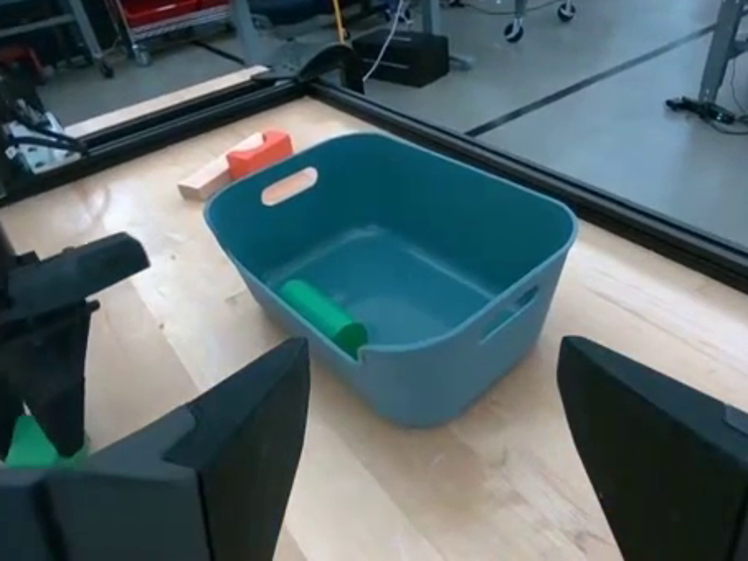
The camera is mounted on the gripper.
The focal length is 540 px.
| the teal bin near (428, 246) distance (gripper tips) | 11 inches |
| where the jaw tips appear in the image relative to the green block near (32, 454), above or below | above |
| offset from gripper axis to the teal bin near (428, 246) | right: 1 inch, down: 3 inches |
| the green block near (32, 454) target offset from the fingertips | left: 7 inches, down: 5 inches, forward: 5 inches |
